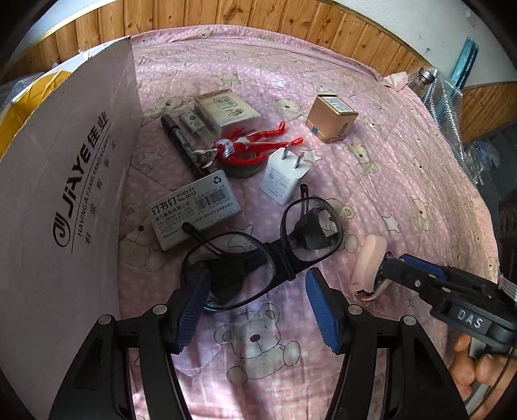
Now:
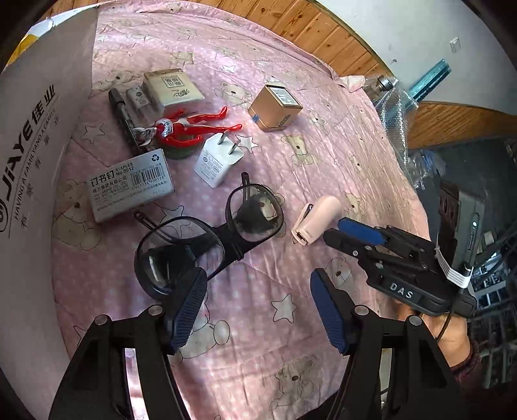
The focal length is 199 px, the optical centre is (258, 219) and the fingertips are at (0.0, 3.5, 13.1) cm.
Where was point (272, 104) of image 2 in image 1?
[328, 114]
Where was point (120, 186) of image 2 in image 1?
[184, 212]
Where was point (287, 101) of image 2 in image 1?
[342, 109]
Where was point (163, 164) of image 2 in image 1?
[227, 186]
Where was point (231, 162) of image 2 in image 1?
[298, 176]
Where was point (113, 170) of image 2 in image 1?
[174, 196]
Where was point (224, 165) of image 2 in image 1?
[291, 180]
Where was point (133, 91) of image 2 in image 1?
[186, 115]
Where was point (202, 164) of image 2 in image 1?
[268, 181]
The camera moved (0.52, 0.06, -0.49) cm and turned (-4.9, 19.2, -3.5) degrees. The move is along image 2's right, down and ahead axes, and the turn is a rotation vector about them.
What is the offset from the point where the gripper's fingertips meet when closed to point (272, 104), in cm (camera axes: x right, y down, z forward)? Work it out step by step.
In image 1: (328, 114)
Lens distortion: too large to triangulate
Estimated depth ≈ 22.2 cm
Right of the camera ≈ 1.7 cm
Down from the camera ≈ -14.5 cm
From the fingertips = (right, down, depth) − fingertips = (1.7, -14.5, 22.2) − (0.0, 3.5, 13.1) = (1.7, -18.0, 9.1) cm
Is that point where the fingertips would close? no
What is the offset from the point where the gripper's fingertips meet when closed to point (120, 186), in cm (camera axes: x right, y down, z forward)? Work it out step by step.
In image 1: (184, 212)
Lens distortion: too large to triangulate
Estimated depth ≈ 11.8 cm
Right of the camera ≈ -10.1 cm
Down from the camera ≈ -2.3 cm
From the fingertips = (right, down, depth) − fingertips = (-10.1, -2.3, 11.8) − (0.0, 3.5, 13.1) = (-10.1, -5.8, -1.3) cm
Is that point where the fingertips would close? no
